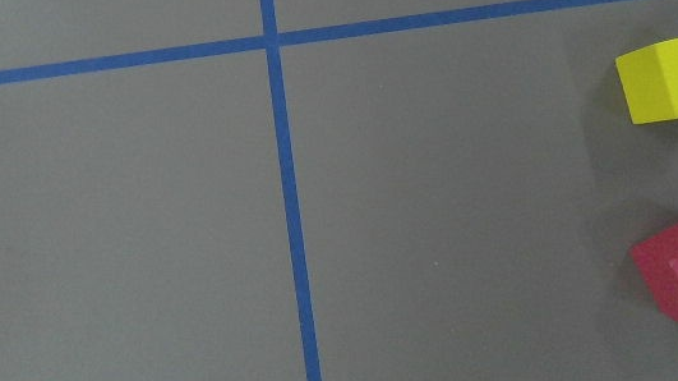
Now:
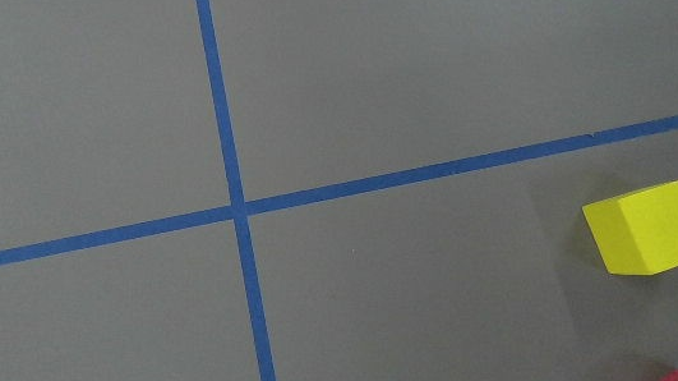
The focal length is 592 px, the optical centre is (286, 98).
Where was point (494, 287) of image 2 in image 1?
[516, 128]
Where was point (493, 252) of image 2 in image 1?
[519, 96]
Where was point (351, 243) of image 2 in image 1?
[379, 78]
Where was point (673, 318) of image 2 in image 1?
out of view
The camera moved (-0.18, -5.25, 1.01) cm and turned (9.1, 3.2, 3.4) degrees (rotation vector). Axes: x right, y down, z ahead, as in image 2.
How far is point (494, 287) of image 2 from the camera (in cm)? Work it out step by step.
Match in image 1: (516, 128)
Lens distortion: small
With the camera's turn undone = (516, 128) rotated by (-9.1, -3.2, -3.4) degrees = (487, 209)
Parallax in y = 209 - 287 = -78 px
Pixels from centre = 209 - 98 = 111 px
Depth = (focal length * move down - pixels from centre * move ahead) / parallax = (592 * (-5.25) - 111 * 1.01) / (-78) = (-3108 - 112.11) / (-78) = -3220.11 / (-78) = 41.3 cm
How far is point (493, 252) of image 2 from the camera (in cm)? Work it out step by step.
Match in image 1: (519, 96)
Lens distortion: small
With the camera's turn undone = (519, 96) rotated by (-9.1, -3.2, -3.4) degrees = (486, 177)
Parallax in y = 177 - 252 = -75 px
Pixels from centre = 177 - 98 = 79 px
Depth = (focal length * move down - pixels from centre * move ahead) / parallax = (592 * (-5.25) - 79 * 1.01) / (-75) = (-3108 - 79.79) / (-75) = -3187.79 / (-75) = 42.5 cm
